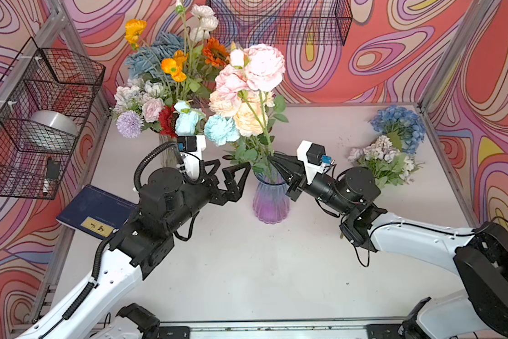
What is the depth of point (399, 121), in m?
1.109
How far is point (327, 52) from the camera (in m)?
1.126
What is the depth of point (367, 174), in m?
0.635
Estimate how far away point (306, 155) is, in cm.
63.6
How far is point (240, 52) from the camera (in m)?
0.484
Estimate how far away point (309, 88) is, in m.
1.240
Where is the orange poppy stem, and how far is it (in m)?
(173, 66), 0.723 m
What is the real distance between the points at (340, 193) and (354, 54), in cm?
65.1
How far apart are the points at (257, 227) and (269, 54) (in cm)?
56.7
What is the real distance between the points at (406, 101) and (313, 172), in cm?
80.3
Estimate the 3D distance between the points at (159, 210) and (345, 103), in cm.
93.6
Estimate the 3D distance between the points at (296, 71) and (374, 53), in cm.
27.0
